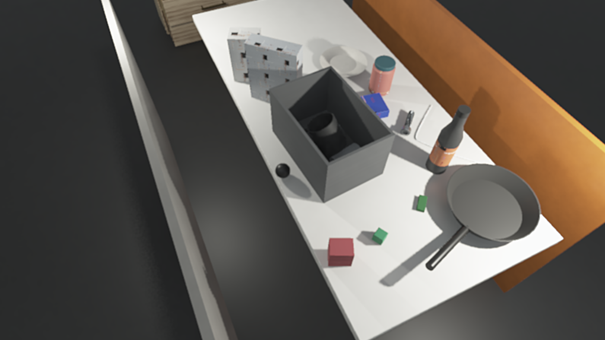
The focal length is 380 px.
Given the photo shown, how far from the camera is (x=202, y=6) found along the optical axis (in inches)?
86.82

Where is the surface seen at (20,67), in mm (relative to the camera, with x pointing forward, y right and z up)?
(2253, -1648, 599)

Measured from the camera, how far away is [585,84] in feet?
7.33

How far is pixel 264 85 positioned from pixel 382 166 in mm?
450

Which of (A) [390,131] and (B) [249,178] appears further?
(B) [249,178]

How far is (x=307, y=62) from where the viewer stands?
4.482ft

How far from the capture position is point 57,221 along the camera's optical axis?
5.459ft

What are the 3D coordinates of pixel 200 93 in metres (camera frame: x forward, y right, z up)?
(2.142, -0.570, 0.425)

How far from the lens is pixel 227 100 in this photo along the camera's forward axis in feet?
6.95

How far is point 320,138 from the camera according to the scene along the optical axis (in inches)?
40.39

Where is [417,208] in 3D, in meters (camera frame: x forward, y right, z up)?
(1.004, 0.306, -0.103)

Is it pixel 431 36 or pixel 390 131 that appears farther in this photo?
pixel 431 36

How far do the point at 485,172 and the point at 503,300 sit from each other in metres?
0.72

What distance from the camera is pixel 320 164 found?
0.92 metres

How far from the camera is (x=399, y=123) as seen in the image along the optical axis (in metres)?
1.20

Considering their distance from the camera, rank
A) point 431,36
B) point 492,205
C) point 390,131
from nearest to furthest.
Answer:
point 390,131
point 492,205
point 431,36

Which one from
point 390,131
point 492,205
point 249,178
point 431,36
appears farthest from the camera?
point 249,178

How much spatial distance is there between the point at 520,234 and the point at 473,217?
11.5 centimetres

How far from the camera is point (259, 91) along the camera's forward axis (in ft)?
4.02

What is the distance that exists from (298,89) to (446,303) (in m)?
1.02

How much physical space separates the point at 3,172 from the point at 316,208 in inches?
65.35

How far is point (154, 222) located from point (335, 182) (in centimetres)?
102.9
